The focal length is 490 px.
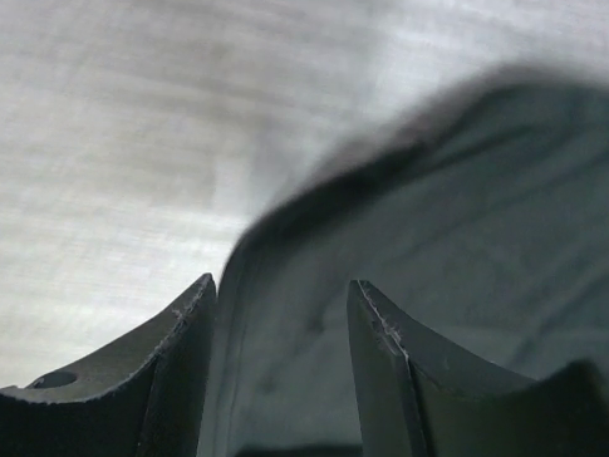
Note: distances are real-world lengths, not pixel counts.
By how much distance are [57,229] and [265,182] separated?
0.075 metres

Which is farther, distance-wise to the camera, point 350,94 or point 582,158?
point 582,158

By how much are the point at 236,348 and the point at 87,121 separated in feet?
0.360

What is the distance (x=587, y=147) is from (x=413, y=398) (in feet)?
0.500

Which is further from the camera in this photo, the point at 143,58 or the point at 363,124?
the point at 363,124

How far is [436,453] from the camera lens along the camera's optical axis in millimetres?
63

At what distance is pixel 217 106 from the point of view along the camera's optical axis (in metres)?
0.157

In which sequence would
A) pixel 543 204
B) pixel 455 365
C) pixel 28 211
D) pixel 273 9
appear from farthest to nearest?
pixel 543 204 > pixel 28 211 > pixel 273 9 > pixel 455 365

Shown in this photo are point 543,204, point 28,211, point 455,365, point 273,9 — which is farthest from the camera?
point 543,204

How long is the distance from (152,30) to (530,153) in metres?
0.137

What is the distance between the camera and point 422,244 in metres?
0.195

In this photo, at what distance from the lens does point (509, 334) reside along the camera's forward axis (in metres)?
0.228

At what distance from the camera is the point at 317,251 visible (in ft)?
0.625

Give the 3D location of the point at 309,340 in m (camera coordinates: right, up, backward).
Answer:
(0.002, -0.049, -0.214)

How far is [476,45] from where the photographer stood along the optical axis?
6.24 inches

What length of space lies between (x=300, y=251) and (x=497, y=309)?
96 mm

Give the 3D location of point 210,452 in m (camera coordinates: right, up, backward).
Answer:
(-0.047, -0.111, -0.242)

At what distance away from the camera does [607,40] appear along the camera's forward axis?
16.3 centimetres

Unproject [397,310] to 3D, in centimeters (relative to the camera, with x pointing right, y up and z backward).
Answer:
(2.1, -1.9, -11.4)

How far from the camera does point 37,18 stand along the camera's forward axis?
0.137 m

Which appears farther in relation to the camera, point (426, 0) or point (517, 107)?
point (517, 107)

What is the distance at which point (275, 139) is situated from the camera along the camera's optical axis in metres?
0.166

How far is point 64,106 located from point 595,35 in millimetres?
173
